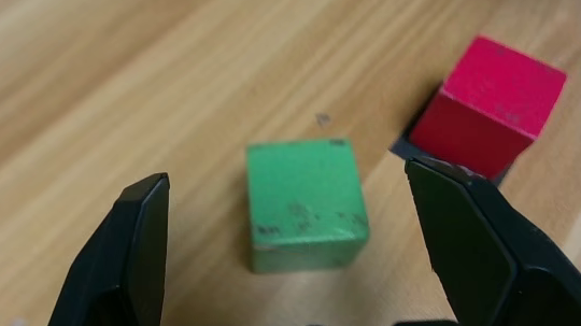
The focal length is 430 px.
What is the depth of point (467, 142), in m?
0.181
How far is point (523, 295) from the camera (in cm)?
7.7
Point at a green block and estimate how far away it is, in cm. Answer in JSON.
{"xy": [307, 204], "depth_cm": 14.5}
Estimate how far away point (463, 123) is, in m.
0.175
